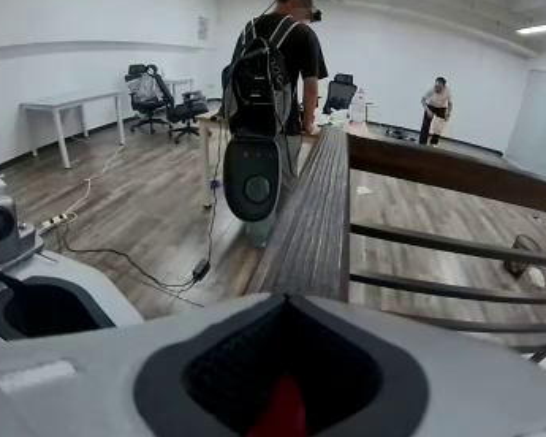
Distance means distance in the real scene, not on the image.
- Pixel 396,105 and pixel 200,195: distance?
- 4.63m
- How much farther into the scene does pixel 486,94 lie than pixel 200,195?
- 1.67m
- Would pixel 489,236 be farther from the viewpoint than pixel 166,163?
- no
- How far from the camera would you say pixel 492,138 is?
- 4.06m
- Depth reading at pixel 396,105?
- 4.42m
